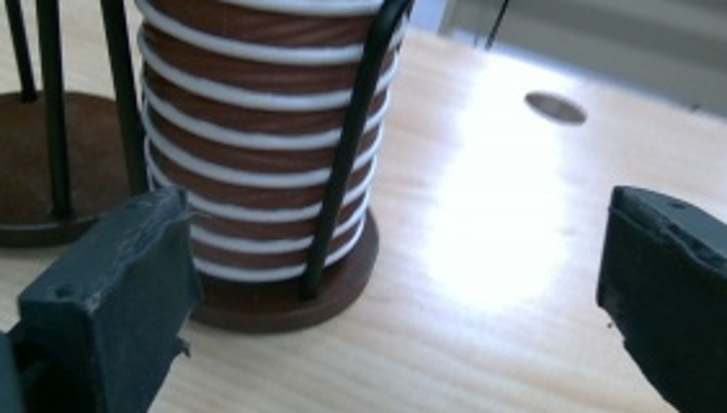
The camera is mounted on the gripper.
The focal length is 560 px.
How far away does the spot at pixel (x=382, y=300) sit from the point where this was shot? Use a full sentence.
The image puts the spot at pixel (x=382, y=300) at a depth of 235 mm.
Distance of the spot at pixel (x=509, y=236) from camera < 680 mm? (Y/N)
Y
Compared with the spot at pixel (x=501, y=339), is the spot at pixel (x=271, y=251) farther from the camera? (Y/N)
N
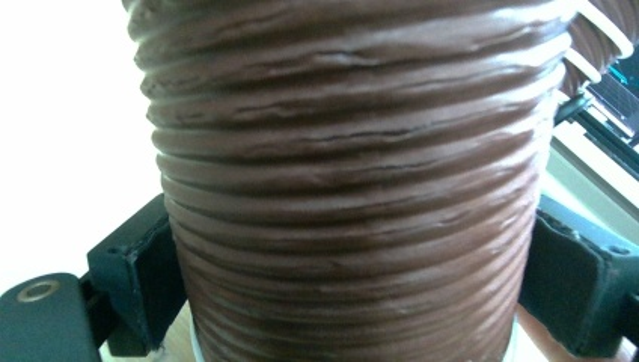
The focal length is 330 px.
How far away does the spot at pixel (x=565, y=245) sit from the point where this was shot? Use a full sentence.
The image puts the spot at pixel (x=565, y=245) at a depth of 67 mm.
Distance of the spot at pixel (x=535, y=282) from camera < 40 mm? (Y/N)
N
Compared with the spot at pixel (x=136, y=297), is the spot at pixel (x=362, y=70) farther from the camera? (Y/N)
N
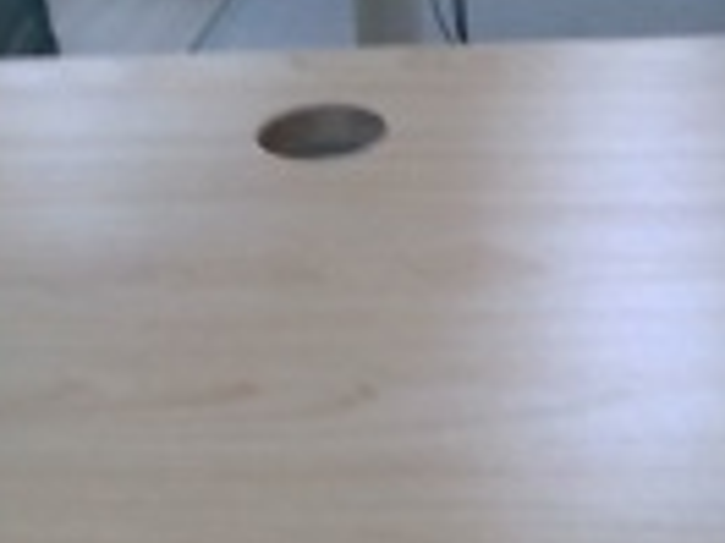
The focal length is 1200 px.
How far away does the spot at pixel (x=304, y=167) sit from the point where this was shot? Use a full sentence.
The image puts the spot at pixel (x=304, y=167) at a depth of 433 mm.
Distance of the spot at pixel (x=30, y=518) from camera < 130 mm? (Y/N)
N
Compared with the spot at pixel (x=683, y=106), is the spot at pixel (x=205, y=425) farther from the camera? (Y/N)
N
